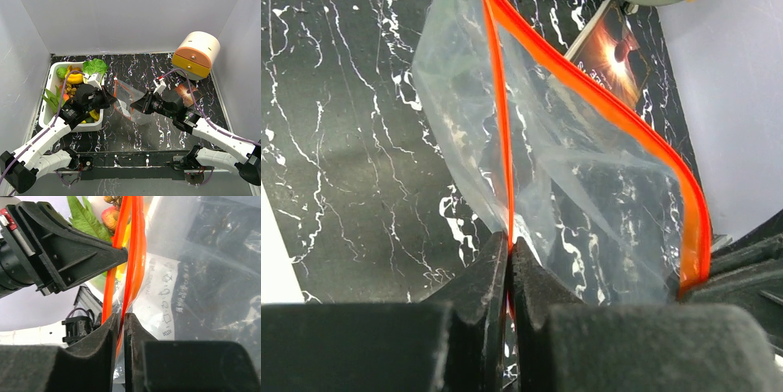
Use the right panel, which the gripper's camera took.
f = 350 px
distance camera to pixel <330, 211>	29.5 centimetres
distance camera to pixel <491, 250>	12.3 centimetres
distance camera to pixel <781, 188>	62.6 centimetres
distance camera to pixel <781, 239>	17.2 centimetres
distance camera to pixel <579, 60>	48.3 centimetres
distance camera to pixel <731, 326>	3.2 centimetres
